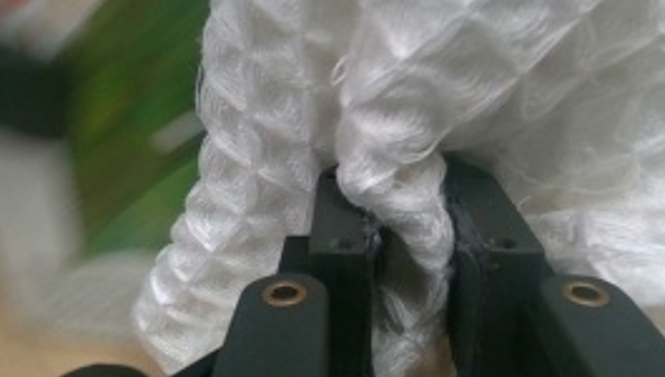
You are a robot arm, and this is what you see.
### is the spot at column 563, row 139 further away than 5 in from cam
No

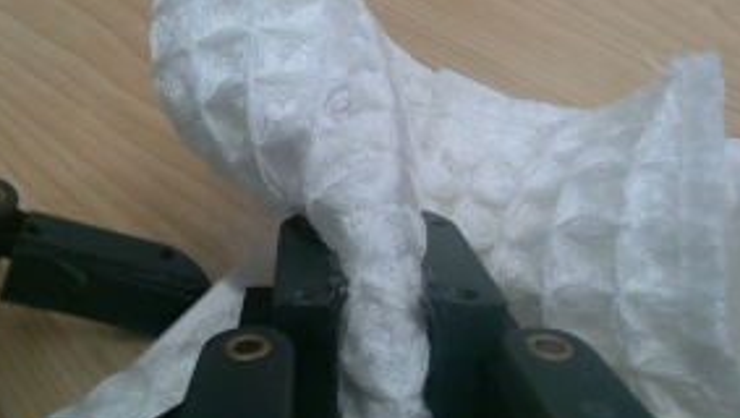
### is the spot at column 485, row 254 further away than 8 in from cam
No

